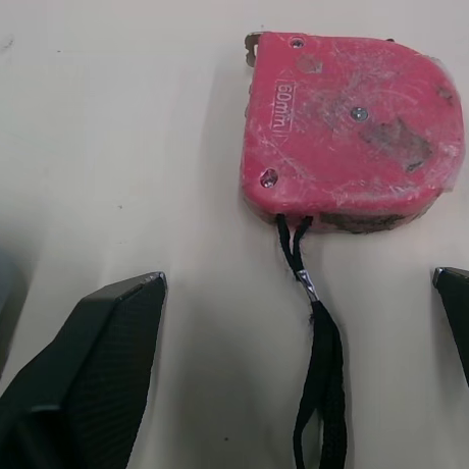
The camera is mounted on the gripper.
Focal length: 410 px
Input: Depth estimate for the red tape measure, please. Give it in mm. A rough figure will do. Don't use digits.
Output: one hundred five millimetres
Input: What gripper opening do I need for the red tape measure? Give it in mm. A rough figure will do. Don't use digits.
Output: fifty-seven millimetres
